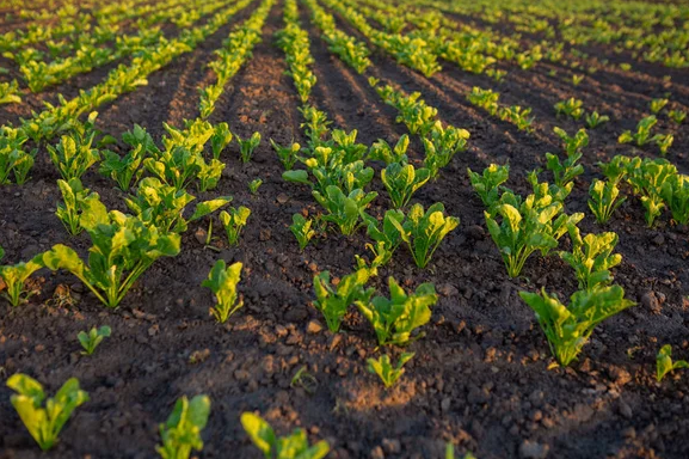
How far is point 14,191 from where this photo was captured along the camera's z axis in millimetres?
4141

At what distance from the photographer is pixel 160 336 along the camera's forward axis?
9.05 ft

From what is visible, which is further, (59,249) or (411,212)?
(411,212)

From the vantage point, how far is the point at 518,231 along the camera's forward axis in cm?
344

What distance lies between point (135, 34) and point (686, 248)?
14.2m

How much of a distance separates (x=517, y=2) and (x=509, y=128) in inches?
884

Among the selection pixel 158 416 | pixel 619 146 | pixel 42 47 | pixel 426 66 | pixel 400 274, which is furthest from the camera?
pixel 42 47

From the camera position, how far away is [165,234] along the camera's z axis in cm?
312

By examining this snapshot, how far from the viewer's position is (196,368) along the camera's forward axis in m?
2.53

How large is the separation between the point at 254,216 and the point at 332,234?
0.71 meters

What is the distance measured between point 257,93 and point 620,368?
6.42m

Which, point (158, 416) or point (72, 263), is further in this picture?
point (72, 263)

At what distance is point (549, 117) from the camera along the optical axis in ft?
24.9

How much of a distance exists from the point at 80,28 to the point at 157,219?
42.9ft

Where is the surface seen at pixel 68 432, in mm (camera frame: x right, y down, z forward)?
(-1196, 878, 2124)

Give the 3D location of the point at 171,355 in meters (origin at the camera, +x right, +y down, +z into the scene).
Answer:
(-0.93, 0.68, 2.63)

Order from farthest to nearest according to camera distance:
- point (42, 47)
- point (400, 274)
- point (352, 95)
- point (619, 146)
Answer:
point (42, 47) → point (352, 95) → point (619, 146) → point (400, 274)

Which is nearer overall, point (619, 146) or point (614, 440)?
point (614, 440)

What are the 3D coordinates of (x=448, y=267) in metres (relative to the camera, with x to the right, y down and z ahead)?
(0.77, 0.28, 3.61)

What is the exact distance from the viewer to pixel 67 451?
2.04m

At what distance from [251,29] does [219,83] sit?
6.59 meters

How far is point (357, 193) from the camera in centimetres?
370

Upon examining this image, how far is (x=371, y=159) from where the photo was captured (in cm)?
534
